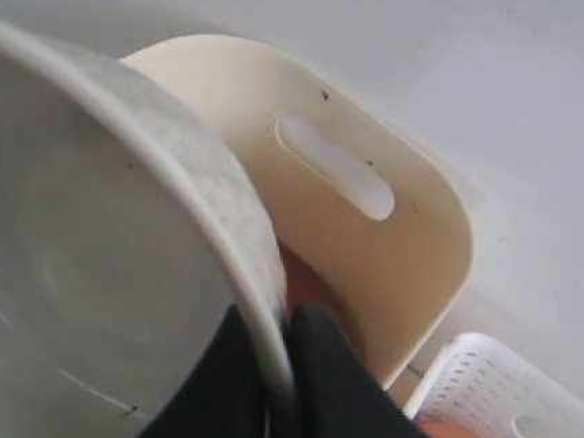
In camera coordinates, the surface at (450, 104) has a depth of two hundred eighty-three millimetres.
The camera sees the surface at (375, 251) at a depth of three hundred forty-five millimetres.
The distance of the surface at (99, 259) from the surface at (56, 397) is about thirty-three millimetres.
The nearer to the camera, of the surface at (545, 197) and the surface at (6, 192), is the surface at (6, 192).
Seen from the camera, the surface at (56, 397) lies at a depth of one hundred sixty millimetres.
